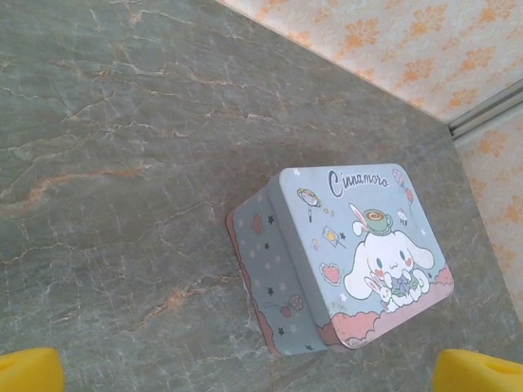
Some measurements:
The real-world width of the tin at pixel (x=343, y=255) is close to 0.128 metres.
Relative to the camera, the tin at pixel (x=343, y=255) sits at a depth of 0.260 metres.
